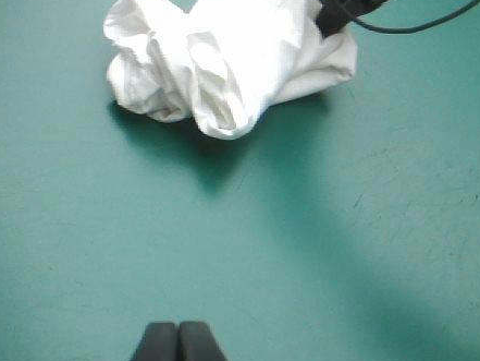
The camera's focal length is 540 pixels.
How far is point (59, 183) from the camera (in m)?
0.482
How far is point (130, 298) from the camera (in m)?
0.438
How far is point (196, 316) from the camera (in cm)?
43.7
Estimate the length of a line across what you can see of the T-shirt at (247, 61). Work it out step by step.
Real span ≈ 22.9 cm
Opposite edges: (111, 61), (355, 61)
Span in pixels = 355 − 111 = 244 px
